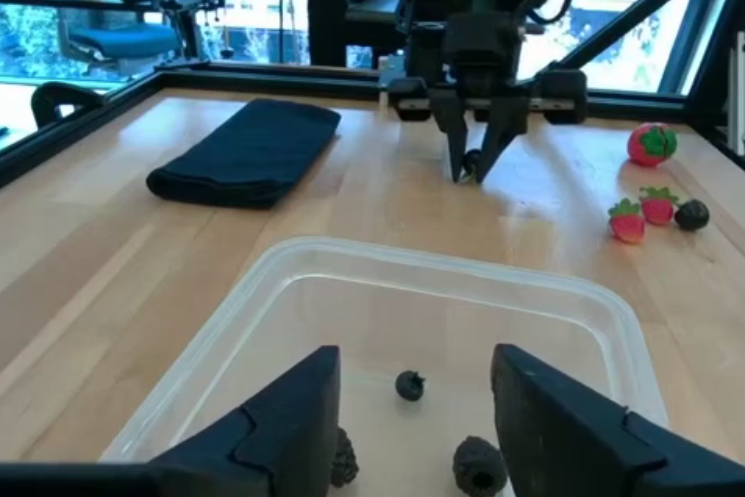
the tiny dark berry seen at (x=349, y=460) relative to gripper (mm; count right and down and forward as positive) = [-21, 92, 84]
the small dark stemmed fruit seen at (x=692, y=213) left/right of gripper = right
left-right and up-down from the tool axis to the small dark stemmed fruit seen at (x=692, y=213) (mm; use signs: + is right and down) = [266, 36]
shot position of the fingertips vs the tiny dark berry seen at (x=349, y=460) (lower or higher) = higher
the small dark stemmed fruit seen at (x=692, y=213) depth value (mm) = 435
